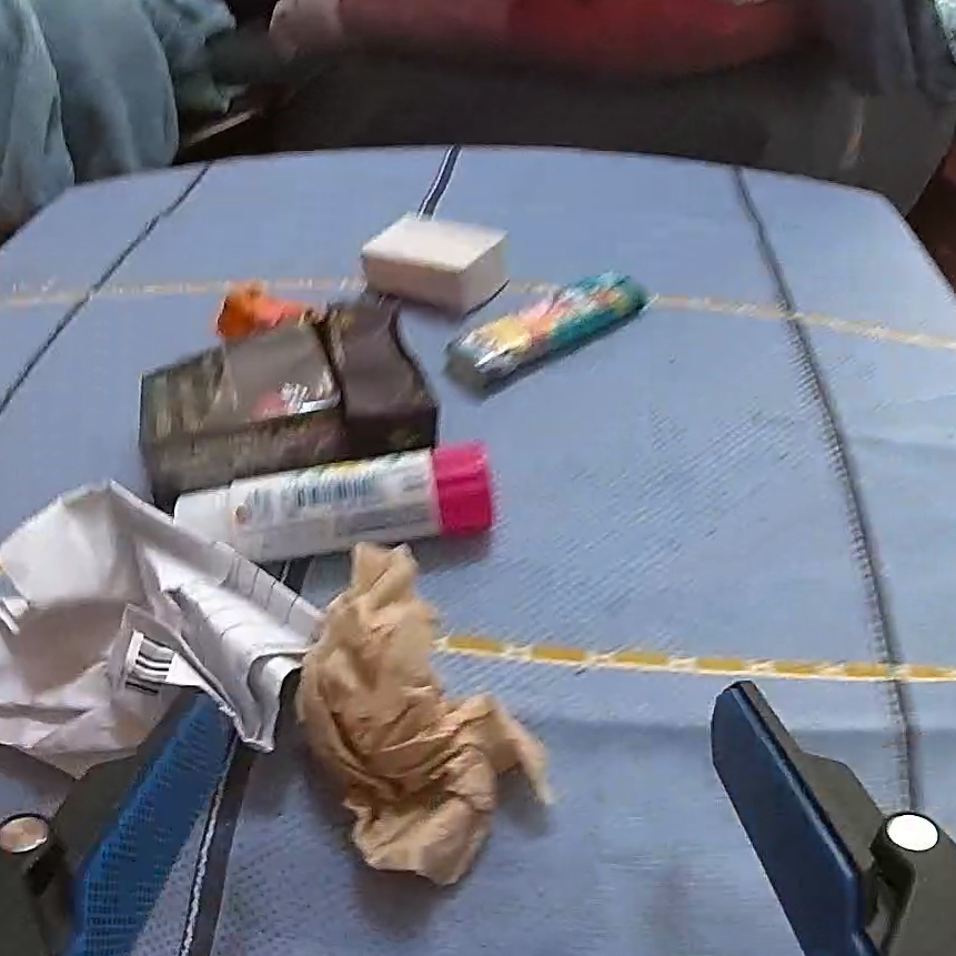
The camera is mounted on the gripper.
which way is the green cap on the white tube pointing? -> the cap is actually pink, and it points to the right.
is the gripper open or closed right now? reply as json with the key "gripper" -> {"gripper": "open"}
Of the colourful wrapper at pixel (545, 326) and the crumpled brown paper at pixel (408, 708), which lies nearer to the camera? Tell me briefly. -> It looks like the crumpled brown paper is nearer.
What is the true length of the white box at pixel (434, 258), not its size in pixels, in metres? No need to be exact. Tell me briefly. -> 0.06 m end to end.
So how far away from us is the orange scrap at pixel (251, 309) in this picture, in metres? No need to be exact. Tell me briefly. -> Around 0.23 m.
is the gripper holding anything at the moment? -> no, there's nothing gripped between the jaws, though the left one is right up by the crumpled white paper.
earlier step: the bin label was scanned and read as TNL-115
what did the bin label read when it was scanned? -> TNL-115
